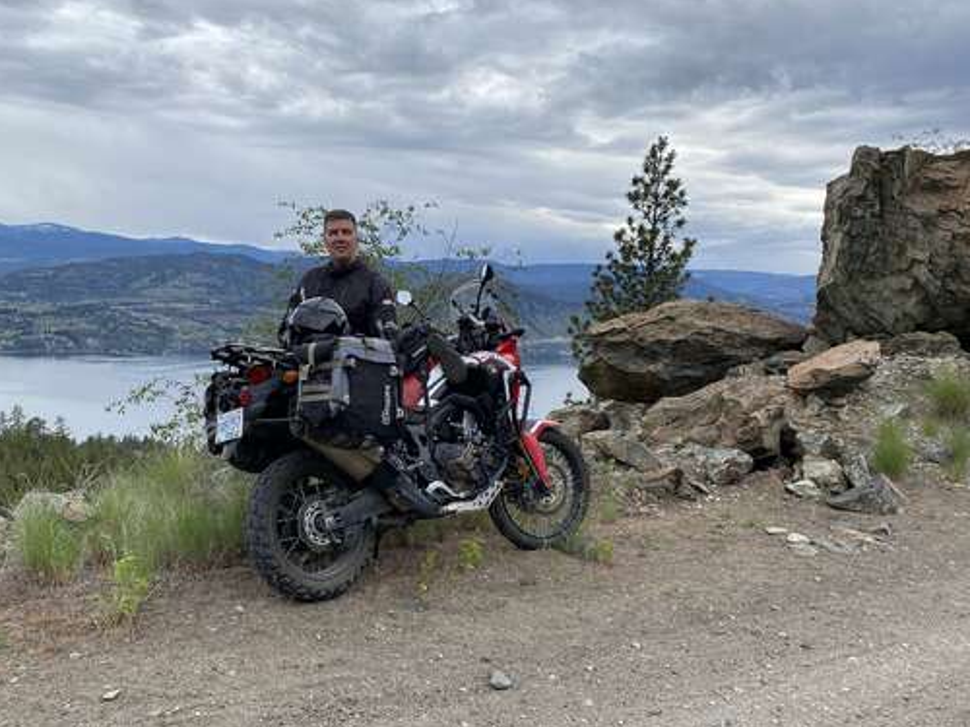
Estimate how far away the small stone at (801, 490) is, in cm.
769.7
